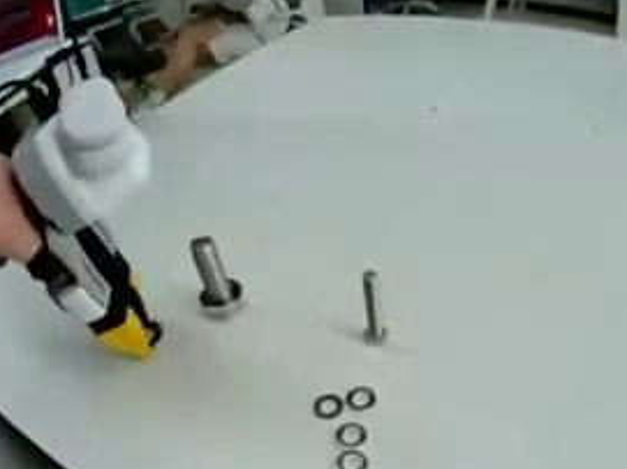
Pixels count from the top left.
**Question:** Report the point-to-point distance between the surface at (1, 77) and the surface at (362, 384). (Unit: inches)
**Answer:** 29.5 inches

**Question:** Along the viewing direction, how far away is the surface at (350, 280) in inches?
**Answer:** 15.5 inches

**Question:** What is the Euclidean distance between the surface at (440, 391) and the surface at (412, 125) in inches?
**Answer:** 15.7 inches

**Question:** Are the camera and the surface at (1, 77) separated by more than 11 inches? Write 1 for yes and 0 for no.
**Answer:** 1

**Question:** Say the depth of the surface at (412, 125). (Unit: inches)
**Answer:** 24.0 inches

